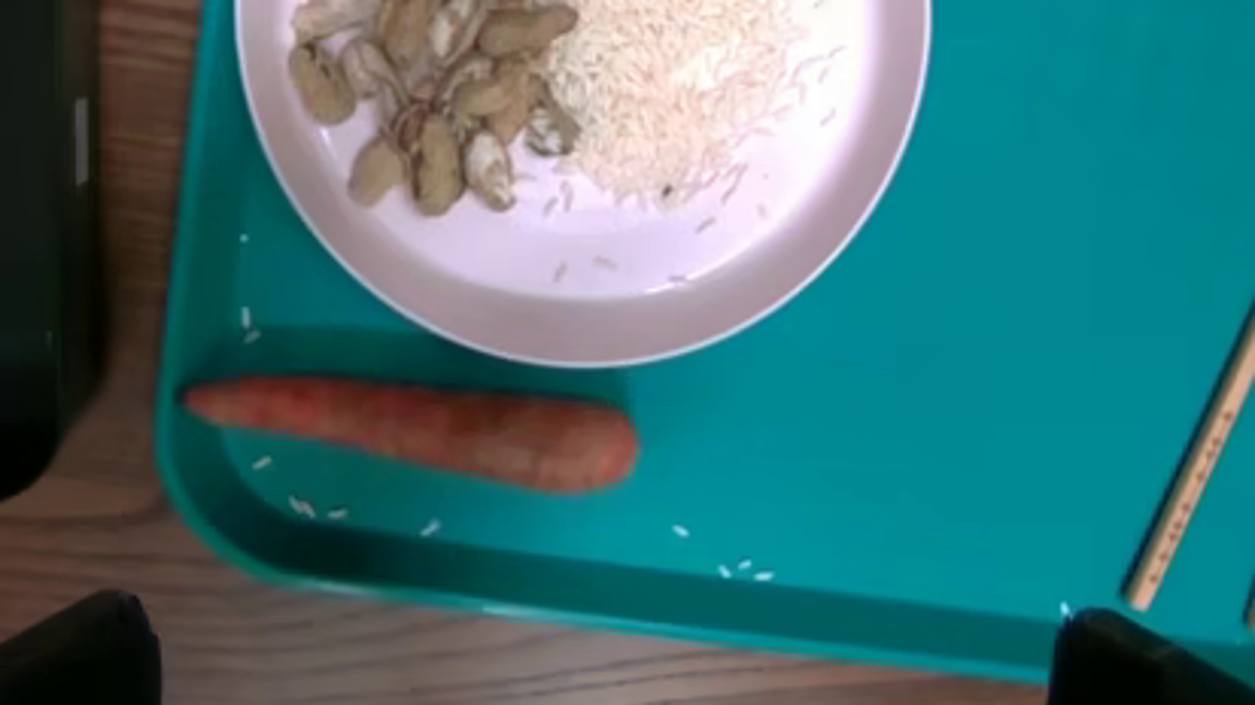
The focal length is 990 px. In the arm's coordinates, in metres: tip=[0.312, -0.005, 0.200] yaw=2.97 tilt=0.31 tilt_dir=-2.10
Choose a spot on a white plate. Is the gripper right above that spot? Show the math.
White plate: at (600, 284)
Where the gripper would land: (531, 300)
Error right in the image ≈ 0.021 m
Error up in the image ≈ 0.005 m
Image right, in the arm's axes = (cos(yaw), sin(yaw)) = (cos(2.97), sin(2.97)) = (-0.985, 0.171)
Image up, in the arm's axes = (-sin(yaw), cos(yaw)) = (-0.171, -0.985)
Move = error right · image right + error up · image up = 0.021 · (-0.985, 0.171) + 0.005 · (-0.171, -0.985) = (-0.022, -0.001) m
New position = tip + move = (0.312, -0.005) + (-0.022, -0.001) = (0.290, -0.006) m
Distance to move = √((-0.022)² + (-0.001)²) = 0.022 m
Lined up (within 0.02 m)? 0.022 ≥ 0.02, so no
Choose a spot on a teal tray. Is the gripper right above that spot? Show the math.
Teal tray: at (913, 448)
Where the gripper would land: (531, 300)
Error right in the image ≈ 0.122 m
Error up in the image ≈ -0.051 m
Image right, in the arm's axes = (cos(yaw), sin(yaw)) = (cos(2.97), sin(2.97)) = (-0.985, 0.171)
Image up, in the arm's axes = (-sin(yaw), cos(yaw)) = (-0.171, -0.985)
Move = error right · image right + error up · image up = 0.122 · (-0.985, 0.171) + (-0.051) · (-0.171, -0.985) = (-0.111, 0.071) m
New position = tip + move = (0.312, -0.005) + (-0.111, 0.071) = (0.201, 0.066) m
Distance to move = √((-0.111)² + 0.071²) = 0.132 m
Lined up (within 0.02 m)? 0.132 ≥ 0.02, so no
